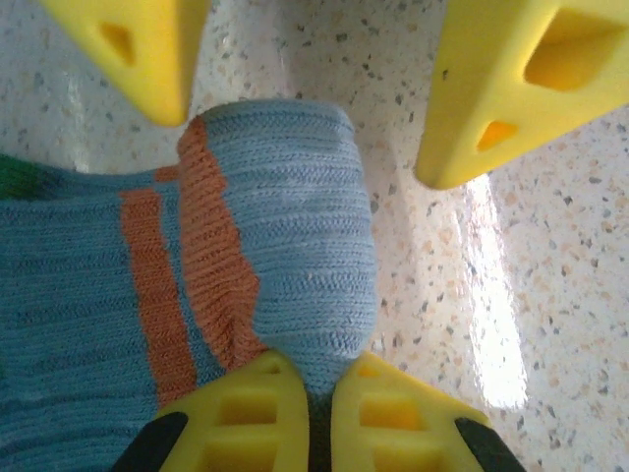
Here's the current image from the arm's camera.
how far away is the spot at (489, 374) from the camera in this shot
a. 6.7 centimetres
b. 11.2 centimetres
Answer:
b
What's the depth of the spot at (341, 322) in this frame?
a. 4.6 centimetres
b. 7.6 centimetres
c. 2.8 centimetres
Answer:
b
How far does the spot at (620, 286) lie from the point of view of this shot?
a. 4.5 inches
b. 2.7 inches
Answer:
a
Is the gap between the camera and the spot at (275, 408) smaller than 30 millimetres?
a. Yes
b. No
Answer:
b
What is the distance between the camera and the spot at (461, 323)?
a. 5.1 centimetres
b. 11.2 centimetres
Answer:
b
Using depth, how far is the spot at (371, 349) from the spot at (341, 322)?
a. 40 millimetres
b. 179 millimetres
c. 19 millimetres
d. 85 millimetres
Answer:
a
